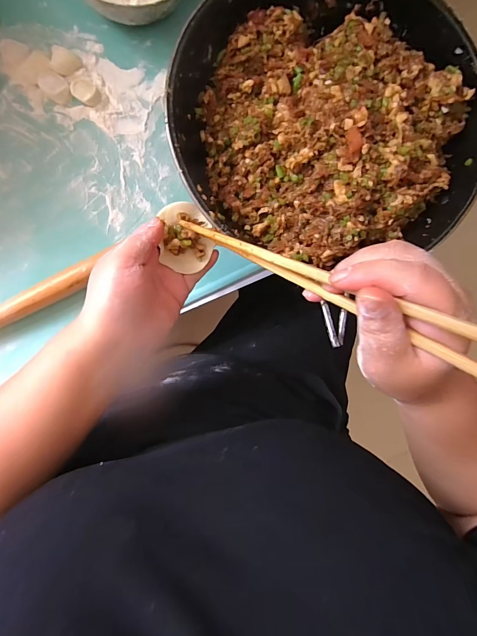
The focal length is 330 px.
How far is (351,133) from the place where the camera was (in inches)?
12.12

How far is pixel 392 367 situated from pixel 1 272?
38.5 cm

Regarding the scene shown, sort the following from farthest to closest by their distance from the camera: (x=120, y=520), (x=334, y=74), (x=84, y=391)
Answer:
1. (x=334, y=74)
2. (x=84, y=391)
3. (x=120, y=520)

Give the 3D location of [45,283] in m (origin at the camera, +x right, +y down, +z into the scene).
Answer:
(-0.197, -0.036, 0.335)

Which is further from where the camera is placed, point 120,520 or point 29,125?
point 29,125

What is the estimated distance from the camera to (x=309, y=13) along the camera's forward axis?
1.119 feet

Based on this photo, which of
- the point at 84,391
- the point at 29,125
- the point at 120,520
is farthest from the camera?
the point at 29,125

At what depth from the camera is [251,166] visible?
13.13 inches

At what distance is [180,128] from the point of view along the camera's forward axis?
301 millimetres

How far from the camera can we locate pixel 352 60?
31.6 cm

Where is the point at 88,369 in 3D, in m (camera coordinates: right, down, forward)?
(-0.105, 0.035, 0.235)

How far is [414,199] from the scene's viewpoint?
0.32 meters

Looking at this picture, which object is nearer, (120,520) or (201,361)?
(120,520)

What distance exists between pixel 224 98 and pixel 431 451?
385mm

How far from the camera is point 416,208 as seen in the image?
1.110 ft

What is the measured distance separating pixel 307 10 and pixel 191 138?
0.637 feet

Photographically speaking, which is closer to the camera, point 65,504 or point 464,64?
point 65,504

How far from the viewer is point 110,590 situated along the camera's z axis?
0.15 m

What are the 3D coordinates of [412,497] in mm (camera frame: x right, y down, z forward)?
(114, 116, 230)

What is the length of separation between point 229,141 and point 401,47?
0.651 ft

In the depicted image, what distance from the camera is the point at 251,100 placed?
333 mm

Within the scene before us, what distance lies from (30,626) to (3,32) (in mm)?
509

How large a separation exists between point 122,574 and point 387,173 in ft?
1.16
